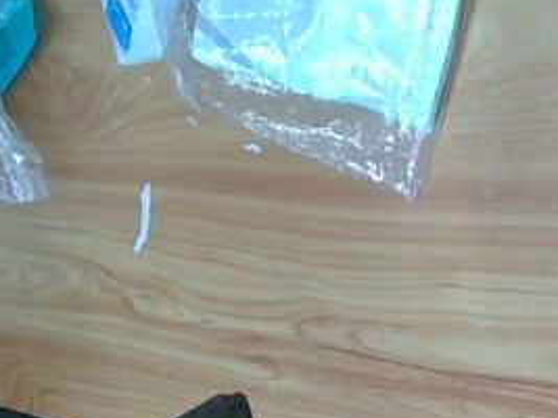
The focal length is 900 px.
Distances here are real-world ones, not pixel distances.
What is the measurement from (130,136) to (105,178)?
2.7 cm

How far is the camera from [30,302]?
42.7 cm

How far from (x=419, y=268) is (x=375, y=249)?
0.02 metres

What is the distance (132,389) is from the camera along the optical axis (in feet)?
1.30

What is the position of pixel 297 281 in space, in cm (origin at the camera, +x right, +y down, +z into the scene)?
(0.7, 2.4, 29.7)

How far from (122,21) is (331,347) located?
117 mm

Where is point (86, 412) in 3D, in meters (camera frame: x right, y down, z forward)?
(-0.085, 0.094, 0.432)

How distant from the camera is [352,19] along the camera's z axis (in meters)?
0.23

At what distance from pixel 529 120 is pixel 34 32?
18.6cm

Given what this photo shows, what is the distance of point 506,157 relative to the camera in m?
0.22

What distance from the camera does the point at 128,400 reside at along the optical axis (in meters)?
0.40

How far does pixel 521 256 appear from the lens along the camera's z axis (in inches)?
9.09

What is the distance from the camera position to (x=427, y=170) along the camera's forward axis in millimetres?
243

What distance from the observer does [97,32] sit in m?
0.32

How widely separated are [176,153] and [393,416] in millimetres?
113

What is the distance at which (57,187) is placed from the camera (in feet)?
1.23

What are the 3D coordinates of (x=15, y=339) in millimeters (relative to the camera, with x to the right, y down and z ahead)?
(-119, 62, 449)

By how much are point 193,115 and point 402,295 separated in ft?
0.30
